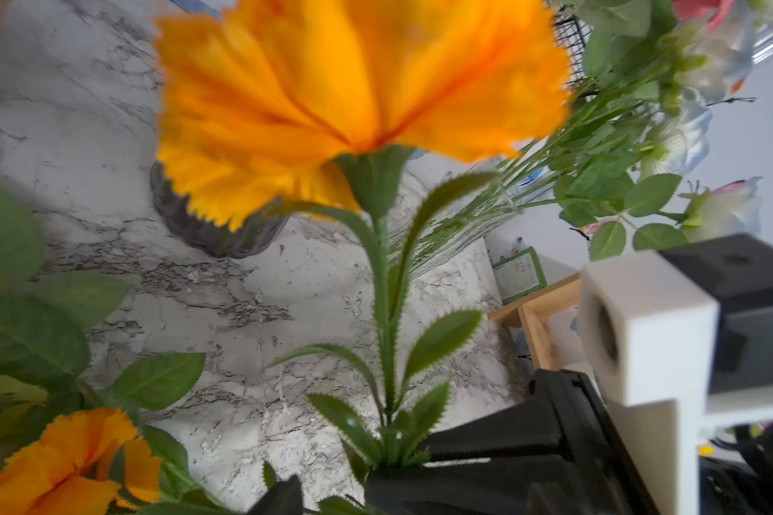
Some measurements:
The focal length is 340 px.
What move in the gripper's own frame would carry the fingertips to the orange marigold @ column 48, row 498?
left: 0.136 m / down: 0.028 m / forward: 0.020 m

